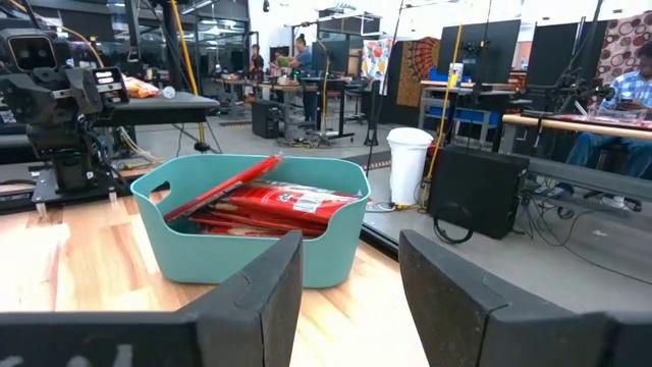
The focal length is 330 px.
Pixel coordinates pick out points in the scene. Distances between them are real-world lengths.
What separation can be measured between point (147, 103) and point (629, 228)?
3.264 meters

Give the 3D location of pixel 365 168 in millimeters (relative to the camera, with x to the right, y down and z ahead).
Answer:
(479, -194, 3774)

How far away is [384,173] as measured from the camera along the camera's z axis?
12.155 feet

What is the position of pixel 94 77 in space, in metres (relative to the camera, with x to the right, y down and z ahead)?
(-0.332, -0.156, 0.474)

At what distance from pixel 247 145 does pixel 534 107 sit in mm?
3339

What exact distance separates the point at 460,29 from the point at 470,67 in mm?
308

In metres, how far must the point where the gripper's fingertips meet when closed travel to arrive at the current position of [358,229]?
0.274

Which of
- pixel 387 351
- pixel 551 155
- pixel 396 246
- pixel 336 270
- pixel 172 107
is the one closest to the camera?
pixel 387 351

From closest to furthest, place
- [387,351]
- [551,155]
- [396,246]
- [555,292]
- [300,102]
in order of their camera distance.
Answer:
[387,351]
[396,246]
[555,292]
[551,155]
[300,102]

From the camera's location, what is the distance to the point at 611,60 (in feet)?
9.498

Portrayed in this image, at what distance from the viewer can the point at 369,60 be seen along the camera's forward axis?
16.894 ft

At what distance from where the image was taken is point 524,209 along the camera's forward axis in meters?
2.558

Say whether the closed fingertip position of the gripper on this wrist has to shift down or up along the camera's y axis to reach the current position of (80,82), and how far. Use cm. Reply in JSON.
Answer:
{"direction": "up", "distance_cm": 15.5}

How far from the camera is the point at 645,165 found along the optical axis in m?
2.245

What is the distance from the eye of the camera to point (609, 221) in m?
2.598

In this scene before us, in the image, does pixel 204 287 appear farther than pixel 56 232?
No

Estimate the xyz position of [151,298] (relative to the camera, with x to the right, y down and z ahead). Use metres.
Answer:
(-0.195, 0.127, 0.371)

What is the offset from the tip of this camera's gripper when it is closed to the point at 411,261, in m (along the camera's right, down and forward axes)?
(0.015, 0.003, -0.014)

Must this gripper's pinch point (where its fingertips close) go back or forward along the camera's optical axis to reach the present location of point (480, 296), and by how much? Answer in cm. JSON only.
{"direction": "back", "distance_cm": 4.6}

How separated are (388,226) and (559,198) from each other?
122.3 cm

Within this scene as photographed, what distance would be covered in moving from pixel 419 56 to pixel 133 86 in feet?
15.976

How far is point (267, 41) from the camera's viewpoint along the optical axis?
508.8 cm

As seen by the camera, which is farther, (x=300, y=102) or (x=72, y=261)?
(x=300, y=102)

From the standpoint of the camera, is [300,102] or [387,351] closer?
[387,351]

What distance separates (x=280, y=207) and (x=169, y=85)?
111.9 centimetres

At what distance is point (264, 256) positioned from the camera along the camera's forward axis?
8.3 cm

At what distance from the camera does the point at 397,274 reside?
0.437 meters
